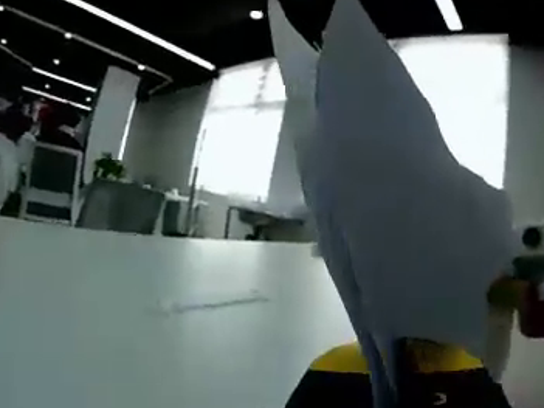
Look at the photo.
Estimate depth: the spot at [459, 103]. No need to be exact.
Answer:
232 centimetres, roughly.
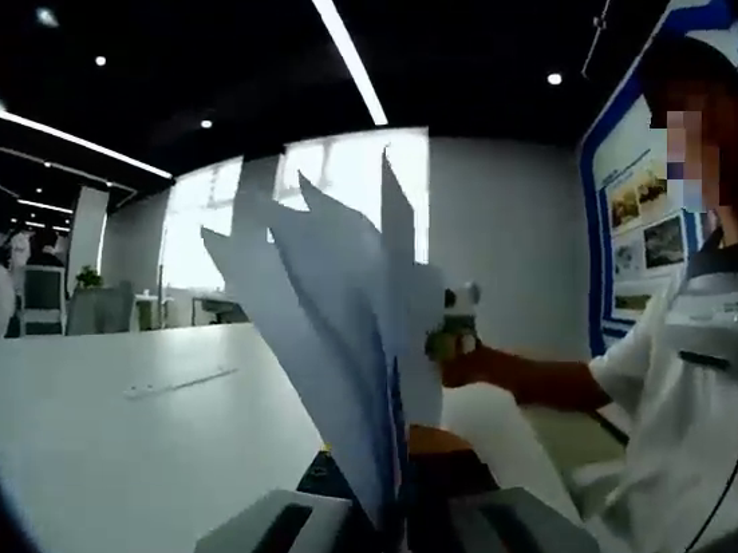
Estimate depth: the spot at [166, 292]. No need to be exact.
Answer:
345 centimetres, roughly.
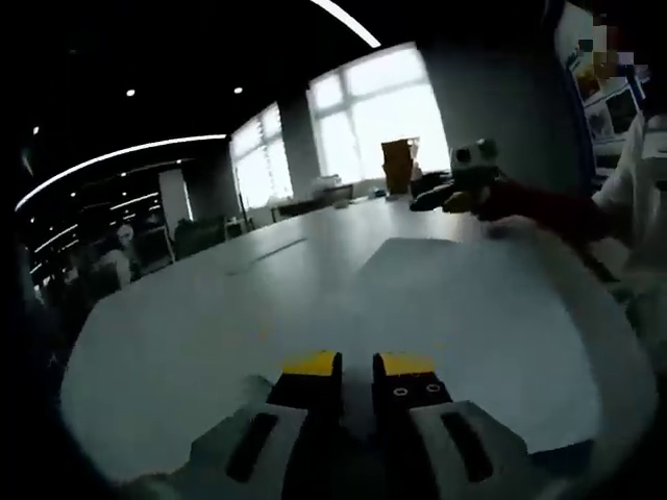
Estimate depth: the spot at [381, 97]. No need to be exact.
Answer:
223 centimetres, roughly.
